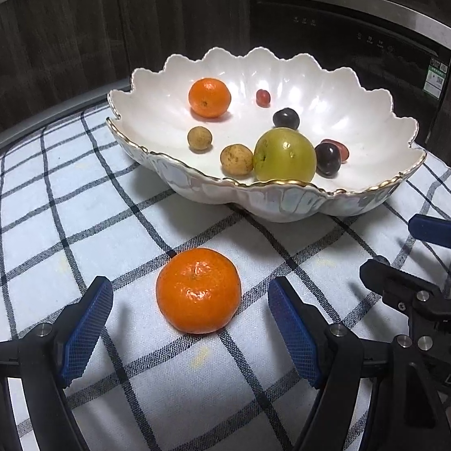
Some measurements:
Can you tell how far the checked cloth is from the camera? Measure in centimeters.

21.0 cm.

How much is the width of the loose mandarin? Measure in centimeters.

4.2 cm.

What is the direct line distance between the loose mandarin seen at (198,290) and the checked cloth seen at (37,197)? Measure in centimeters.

18.6 cm.

